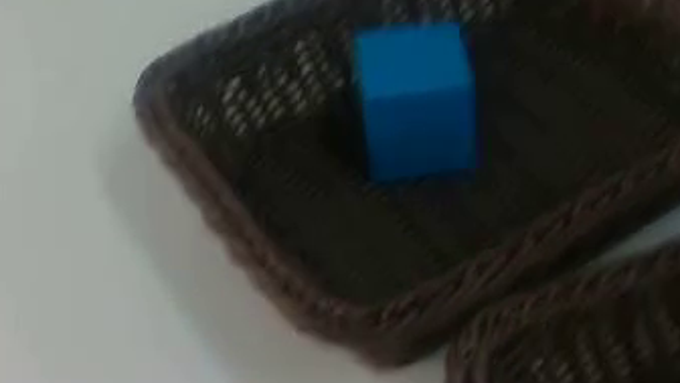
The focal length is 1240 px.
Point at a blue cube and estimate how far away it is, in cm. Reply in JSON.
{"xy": [413, 69], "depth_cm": 54.7}
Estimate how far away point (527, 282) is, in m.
0.481
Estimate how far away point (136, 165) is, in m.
0.617
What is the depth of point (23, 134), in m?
0.637
